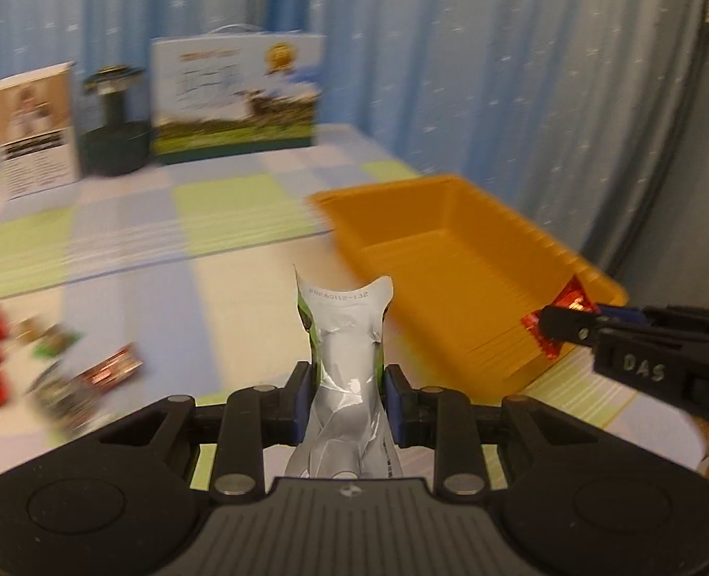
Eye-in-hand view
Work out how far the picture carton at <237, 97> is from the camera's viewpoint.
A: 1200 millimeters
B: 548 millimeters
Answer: B
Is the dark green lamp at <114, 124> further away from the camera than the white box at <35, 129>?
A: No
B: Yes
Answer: B
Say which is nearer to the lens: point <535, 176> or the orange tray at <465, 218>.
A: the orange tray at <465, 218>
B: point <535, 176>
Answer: A
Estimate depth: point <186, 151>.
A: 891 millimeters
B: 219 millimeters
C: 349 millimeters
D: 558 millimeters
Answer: D
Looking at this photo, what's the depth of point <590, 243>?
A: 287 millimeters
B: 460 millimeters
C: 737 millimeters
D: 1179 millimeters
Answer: D
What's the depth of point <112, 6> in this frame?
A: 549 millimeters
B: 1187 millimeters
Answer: A
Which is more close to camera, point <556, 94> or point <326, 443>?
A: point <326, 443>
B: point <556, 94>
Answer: A
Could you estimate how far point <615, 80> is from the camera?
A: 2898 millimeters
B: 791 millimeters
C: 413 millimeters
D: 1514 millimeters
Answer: B
